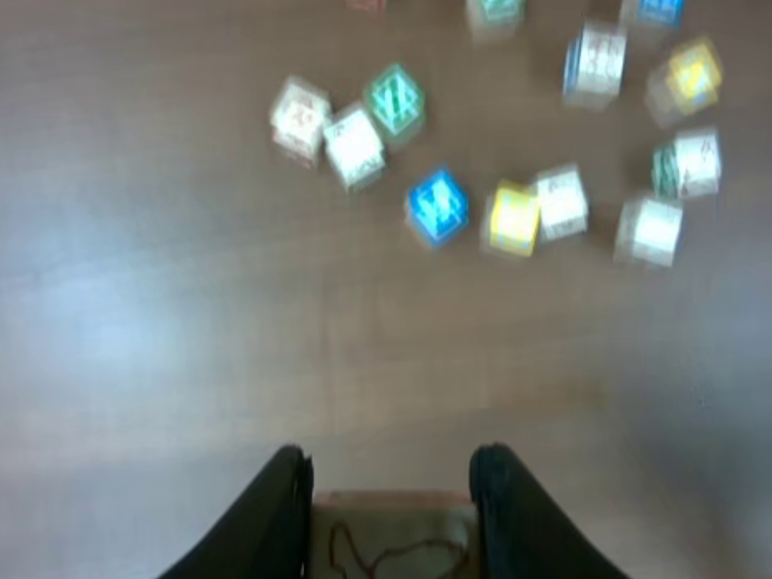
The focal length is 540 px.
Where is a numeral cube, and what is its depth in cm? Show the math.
Position in the image: (356, 146)
Opposite edges: (337, 117), (372, 181)
Apparent size = √((372 - 337)² + (181 - 117)²) = 73 px
Actual size ≈ 5.0 cm
Distance from the camera = focal length × actual size / apparent size = 540 × 5.0 / 73 = 37.0 cm
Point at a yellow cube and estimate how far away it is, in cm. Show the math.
Position in the image: (515, 206)
Opposite edges: (506, 250), (522, 189)
Apparent size = √((522 - 506)² + (250 - 189)²) = 63 px
Actual size ≈ 4.2 cm
Distance from the camera = focal length × actual size / apparent size = 540 × 4.2 / 63 = 36.0 cm
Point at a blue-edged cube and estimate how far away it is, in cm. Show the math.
Position in the image: (437, 201)
Opposite edges: (418, 184), (456, 231)
Apparent size = √((456 - 418)² + (231 - 184)²) = 60 px
Actual size ≈ 3.9 cm
Distance from the camera = focal length × actual size / apparent size = 540 × 3.9 / 60 = 35.1 cm
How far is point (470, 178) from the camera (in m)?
0.376
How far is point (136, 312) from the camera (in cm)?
36.0
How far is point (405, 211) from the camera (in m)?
0.373
